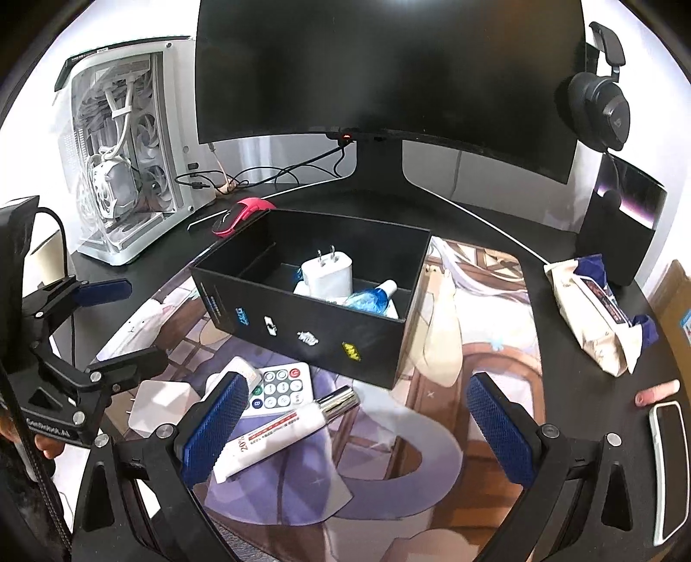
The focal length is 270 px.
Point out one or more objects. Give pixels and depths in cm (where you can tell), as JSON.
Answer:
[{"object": "white square adapter", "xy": [162, 404], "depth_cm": 14.1}, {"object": "white charger", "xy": [326, 273], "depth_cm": 21.6}, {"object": "black open box", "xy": [302, 320], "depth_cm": 16.7}, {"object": "phone", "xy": [670, 467]}, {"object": "white remote", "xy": [281, 385], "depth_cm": 18.0}, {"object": "red mouse", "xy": [242, 214], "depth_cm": 35.5}]

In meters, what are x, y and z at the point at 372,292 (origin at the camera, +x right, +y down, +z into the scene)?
(0.012, -0.007, 0.212)

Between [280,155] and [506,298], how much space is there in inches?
23.59

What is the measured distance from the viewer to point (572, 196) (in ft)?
1.298

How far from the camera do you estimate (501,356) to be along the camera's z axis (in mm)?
204

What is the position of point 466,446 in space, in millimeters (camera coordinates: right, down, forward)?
(73, 98, 149)

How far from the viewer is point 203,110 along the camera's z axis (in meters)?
0.321

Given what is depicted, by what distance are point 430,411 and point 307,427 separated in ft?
0.280

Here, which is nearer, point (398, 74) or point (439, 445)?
point (439, 445)

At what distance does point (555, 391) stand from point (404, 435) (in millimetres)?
141

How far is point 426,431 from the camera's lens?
16.0 cm

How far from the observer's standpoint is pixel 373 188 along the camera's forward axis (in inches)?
19.22

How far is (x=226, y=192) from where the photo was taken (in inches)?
20.19

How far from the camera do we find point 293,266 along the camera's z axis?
29.8cm

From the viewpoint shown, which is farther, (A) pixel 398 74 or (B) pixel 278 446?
(A) pixel 398 74

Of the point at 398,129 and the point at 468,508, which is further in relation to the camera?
the point at 398,129

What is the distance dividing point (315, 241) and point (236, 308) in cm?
11.4

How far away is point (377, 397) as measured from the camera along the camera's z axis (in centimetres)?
18.1
